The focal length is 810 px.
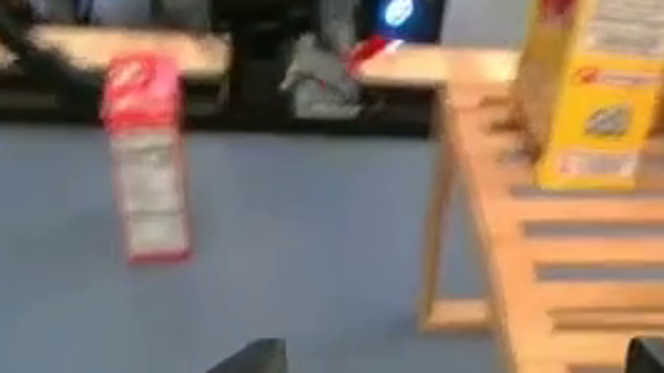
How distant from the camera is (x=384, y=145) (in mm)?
732

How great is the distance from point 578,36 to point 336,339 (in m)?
0.28

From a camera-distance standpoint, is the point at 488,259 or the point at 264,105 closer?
the point at 488,259

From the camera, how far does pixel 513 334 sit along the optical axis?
283 millimetres

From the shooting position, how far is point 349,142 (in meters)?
0.73

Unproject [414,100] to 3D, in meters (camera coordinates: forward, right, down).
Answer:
(0.761, 0.079, -0.079)

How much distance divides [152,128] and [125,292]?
120mm

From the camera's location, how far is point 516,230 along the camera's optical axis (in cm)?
32.8

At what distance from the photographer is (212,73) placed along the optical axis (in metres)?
0.75

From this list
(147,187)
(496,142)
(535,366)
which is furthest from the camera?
(147,187)

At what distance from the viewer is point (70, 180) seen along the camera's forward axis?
65.7 cm

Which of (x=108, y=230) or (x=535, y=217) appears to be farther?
(x=108, y=230)

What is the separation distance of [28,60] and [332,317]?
1.114 ft

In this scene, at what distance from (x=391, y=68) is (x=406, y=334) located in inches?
13.61

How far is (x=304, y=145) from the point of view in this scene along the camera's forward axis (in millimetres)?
725

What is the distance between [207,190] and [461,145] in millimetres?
315

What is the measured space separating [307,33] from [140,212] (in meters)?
0.22

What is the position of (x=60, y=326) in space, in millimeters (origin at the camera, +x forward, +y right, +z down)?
(517, -169, 89)

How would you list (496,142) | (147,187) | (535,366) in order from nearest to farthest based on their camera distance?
1. (535,366)
2. (496,142)
3. (147,187)

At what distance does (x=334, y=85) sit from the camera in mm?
718

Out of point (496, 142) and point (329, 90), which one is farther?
point (329, 90)

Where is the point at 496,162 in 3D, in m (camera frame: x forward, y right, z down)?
(0.369, 0.076, -0.011)

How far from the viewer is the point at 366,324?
0.53 meters
